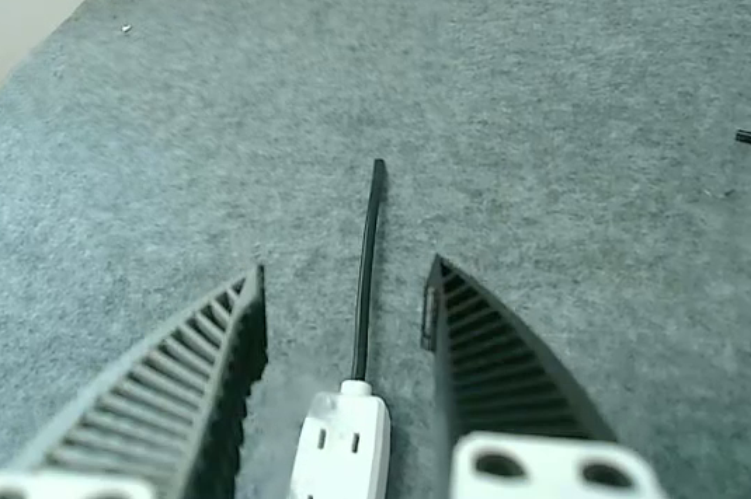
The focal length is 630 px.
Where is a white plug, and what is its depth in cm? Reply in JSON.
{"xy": [340, 471], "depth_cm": 21.2}
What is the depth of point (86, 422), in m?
0.084
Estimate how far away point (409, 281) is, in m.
0.280
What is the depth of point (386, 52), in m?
0.405
